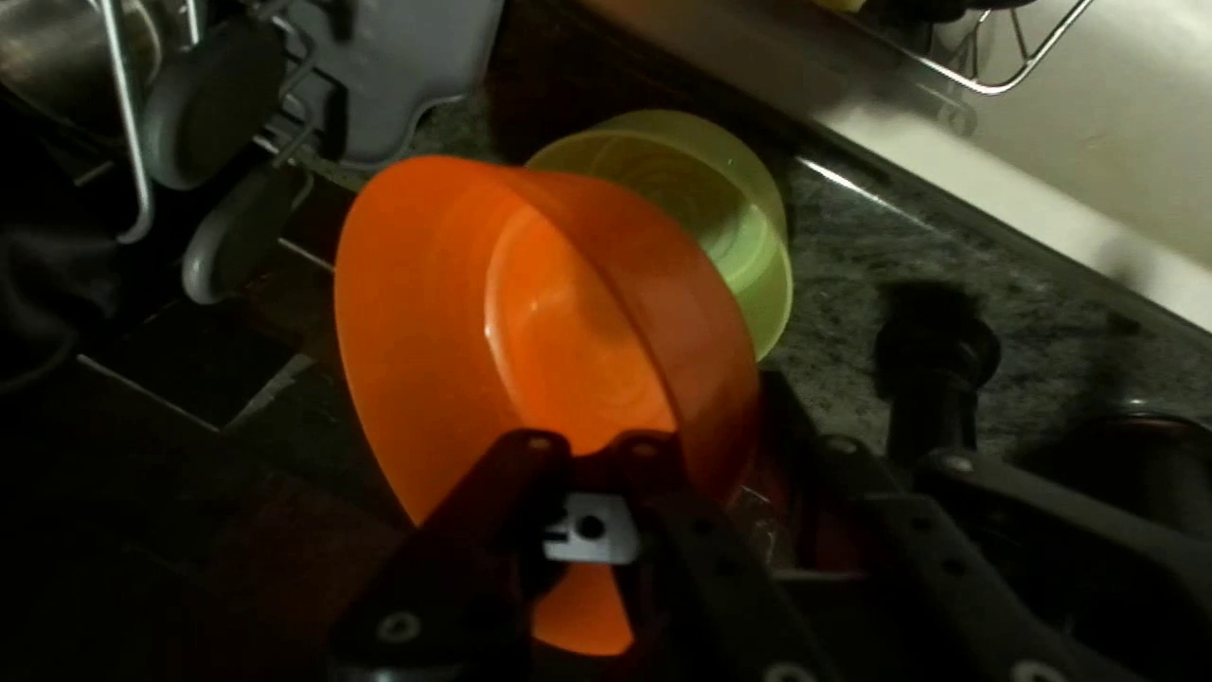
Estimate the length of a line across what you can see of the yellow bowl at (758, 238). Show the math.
Physical size ≈ 8.9 cm
Opposite edges: (600, 124), (793, 287)
Size in pixels = sqrt((793 - 600)^2 + (287 - 124)^2) = 253 px
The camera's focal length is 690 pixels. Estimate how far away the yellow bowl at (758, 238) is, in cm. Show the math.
Depth = focal length * physical size / size in pixels = 690 * 8.9 / 253 = 24.3 cm
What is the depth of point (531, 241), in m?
0.206
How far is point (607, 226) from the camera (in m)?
0.138
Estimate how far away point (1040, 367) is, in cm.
28.7
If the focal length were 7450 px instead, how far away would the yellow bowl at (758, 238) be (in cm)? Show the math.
Depth = focal length * physical size / size in pixels = 7450 * 8.9 / 253 = 262.1 cm
